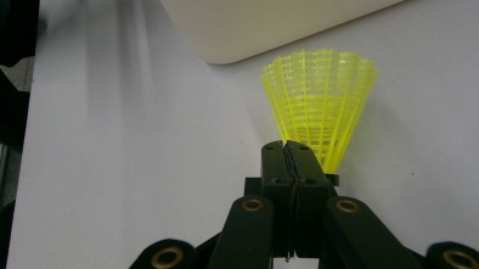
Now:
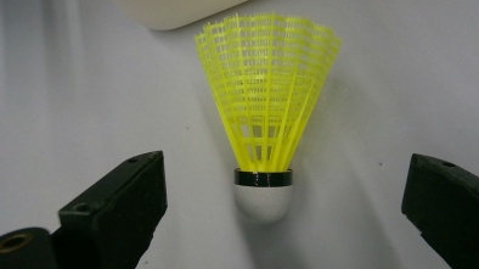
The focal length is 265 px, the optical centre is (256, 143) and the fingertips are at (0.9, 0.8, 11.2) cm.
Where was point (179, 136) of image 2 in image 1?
[235, 150]
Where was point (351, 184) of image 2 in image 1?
[388, 190]
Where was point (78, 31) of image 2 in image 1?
[148, 65]
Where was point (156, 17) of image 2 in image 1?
[219, 53]
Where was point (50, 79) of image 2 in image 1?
[124, 103]
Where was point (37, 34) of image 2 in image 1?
[113, 68]
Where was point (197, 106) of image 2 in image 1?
[250, 125]
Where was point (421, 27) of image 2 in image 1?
[440, 64]
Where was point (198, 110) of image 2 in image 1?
[251, 128]
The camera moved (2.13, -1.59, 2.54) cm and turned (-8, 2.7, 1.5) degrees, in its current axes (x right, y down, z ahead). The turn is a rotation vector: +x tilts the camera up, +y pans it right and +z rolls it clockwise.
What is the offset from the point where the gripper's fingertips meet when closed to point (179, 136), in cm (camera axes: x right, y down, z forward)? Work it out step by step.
Same point in image 1: (235, 150)
Lens distortion: small
Without the rotation = (235, 150) rotated by (8, -2.7, -1.5) degrees = (222, 114)
Shift in x = 222 - 179 = 43 px
Pixels from centre = 222 - 256 = -34 px
Depth = (focal length * move right - pixels from centre * move ahead) / shift = (265 * 2.13 - (-34) * 2.54) / 43 = (564.45 - (-86.36)) / 43 = 650.81 / 43 = 15.1 cm
Right of the camera = (x - centre x) * depth / focal length = (179 - 256) * 15.1 / 265 = -4.4 cm
Down from the camera = (y - centre y) * depth / focal length = (136 - 143) * 15.1 / 265 = -0.4 cm
Offset = (right, down, depth) - fingertips = (-4.4, -0.4, 15.1) - (0.9, 0.8, 11.2) = (-5.3, -1.2, 3.9) cm
Between the fingers? no
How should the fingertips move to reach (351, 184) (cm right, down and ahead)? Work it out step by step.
Same point in image 1: (388, 190)
Lens distortion: small
Without the rotation = (388, 190) rotated by (8, -2.7, -1.5) degrees = (372, 149)
Shift in y = 149 - 184 = -35 px
Pixels from centre = 149 - 143 = 6 px
Depth = (focal length * move down - pixels from centre * move ahead) / shift = (265 * (-1.59) - 6 * 2.54) / (-35) = (-421.35 - 15.24) / (-35) = -436.59 / (-35) = 12.5 cm
Right of the camera = (x - centre x) * depth / focal length = (351 - 256) * 12.5 / 265 = 4.5 cm
Down from the camera = (y - centre y) * depth / focal length = (184 - 143) * 12.5 / 265 = 1.9 cm
Offset = (right, down, depth) - fingertips = (4.5, 1.9, 12.5) - (0.9, 0.8, 11.2) = (3.6, 1.1, 1.3) cm
Between the fingers? maybe
